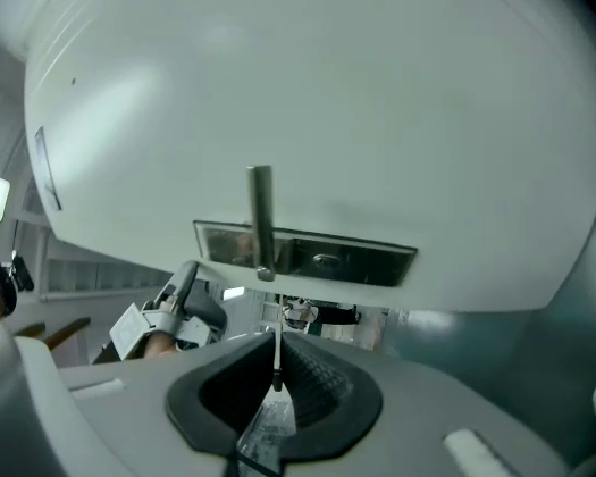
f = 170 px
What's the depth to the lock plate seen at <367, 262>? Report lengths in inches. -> 8.9
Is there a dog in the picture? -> No, none is visible.
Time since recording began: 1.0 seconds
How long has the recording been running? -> 1.0 seconds
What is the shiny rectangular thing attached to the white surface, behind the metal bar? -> It is a metal plate that the handle is mounted on.
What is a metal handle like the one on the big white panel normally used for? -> It is normally gripped or turned to open or close something.
